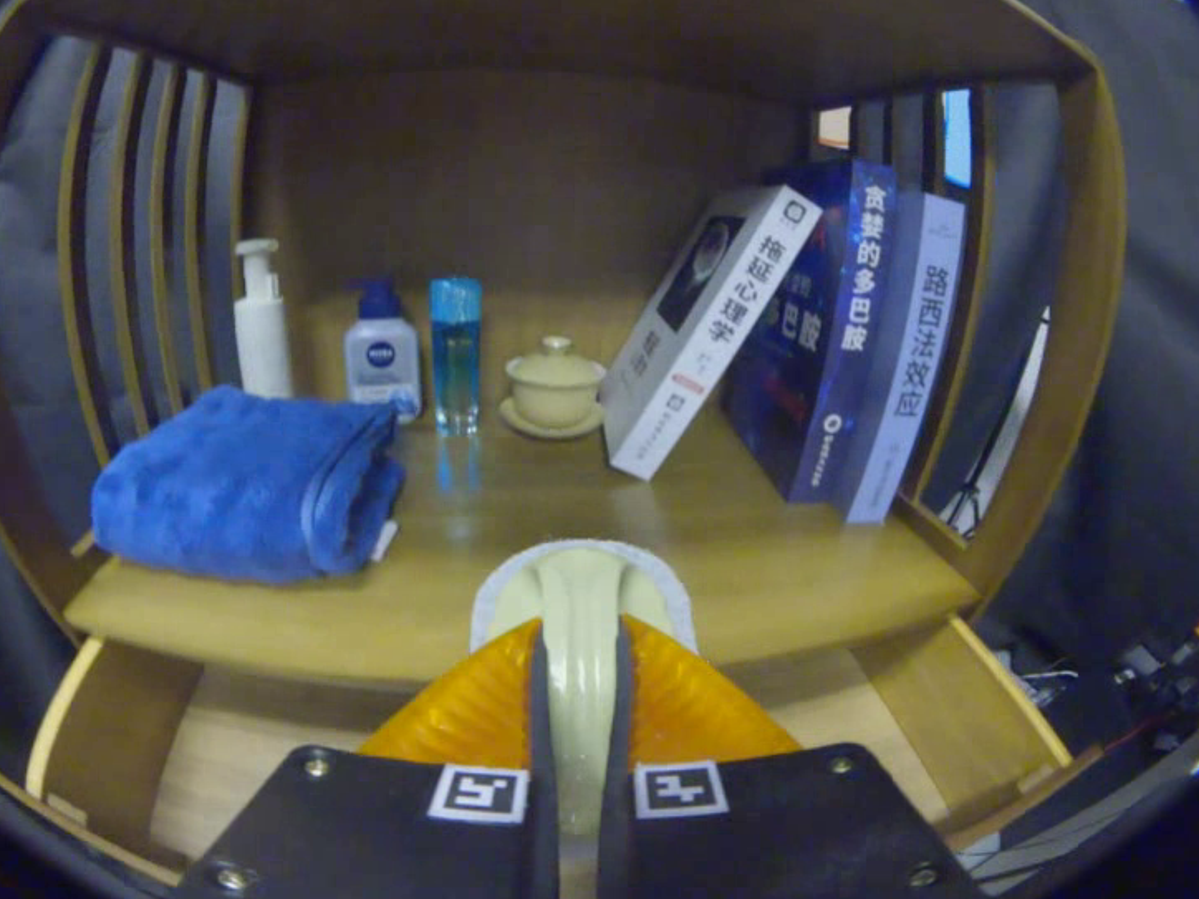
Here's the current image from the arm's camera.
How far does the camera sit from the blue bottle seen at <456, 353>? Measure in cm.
41.1

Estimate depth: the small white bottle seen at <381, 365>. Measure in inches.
16.5

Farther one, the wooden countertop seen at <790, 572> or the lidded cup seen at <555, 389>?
lidded cup

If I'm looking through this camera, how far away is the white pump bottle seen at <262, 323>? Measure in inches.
14.5

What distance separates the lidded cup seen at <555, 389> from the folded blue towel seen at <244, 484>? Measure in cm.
23.7

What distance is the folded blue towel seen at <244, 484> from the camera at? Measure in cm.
23.3

